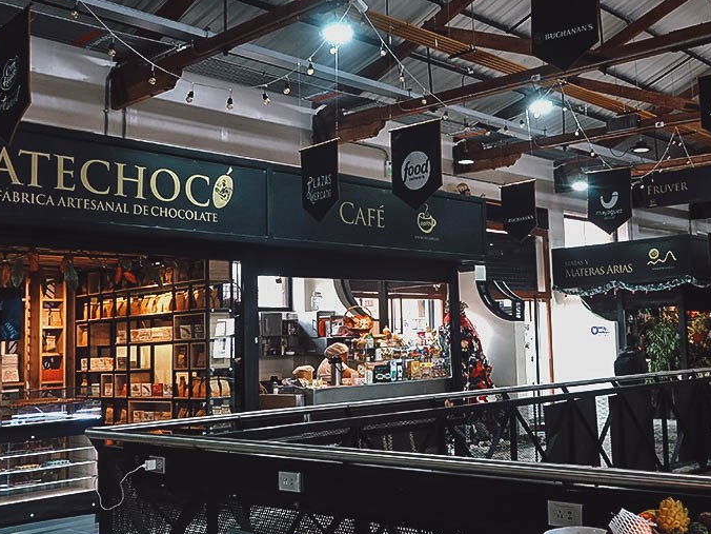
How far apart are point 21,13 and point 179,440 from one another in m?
3.93

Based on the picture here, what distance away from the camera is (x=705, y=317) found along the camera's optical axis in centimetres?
1699

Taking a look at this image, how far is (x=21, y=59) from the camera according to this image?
5.97 meters

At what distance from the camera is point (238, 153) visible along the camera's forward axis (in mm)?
11417

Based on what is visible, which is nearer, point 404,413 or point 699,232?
point 404,413

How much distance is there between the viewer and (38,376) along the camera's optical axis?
11980mm

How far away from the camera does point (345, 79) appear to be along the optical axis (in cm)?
938

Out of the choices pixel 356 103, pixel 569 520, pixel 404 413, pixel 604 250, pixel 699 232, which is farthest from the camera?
pixel 699 232

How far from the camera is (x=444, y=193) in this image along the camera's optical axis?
11.4m

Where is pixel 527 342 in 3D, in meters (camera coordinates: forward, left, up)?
(16.59, -3.45, -1.52)

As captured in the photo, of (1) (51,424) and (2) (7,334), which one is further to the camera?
(2) (7,334)

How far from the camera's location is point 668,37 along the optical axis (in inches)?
339

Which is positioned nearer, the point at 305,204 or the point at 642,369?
the point at 305,204

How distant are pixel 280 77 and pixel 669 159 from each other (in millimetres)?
8088

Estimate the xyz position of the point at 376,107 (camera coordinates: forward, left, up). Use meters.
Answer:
(11.16, -0.28, 2.13)

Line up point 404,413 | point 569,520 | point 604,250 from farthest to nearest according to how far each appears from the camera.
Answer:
point 604,250
point 404,413
point 569,520

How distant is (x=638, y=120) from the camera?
12.6 m

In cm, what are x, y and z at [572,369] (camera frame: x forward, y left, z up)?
(1738, -458, -215)

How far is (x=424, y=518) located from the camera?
2.72 metres

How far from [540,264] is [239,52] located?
10.1m

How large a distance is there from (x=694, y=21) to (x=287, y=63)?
7.01 m

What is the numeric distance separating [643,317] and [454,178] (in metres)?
5.73

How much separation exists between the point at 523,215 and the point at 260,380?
195 inches
